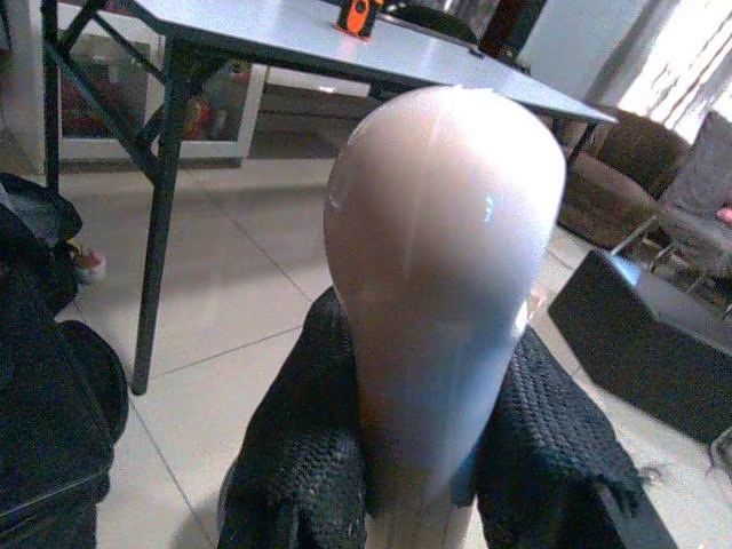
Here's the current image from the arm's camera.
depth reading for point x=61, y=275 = 860 mm
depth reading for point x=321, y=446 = 56 mm
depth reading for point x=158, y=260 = 699 mm
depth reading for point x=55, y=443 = 524 mm
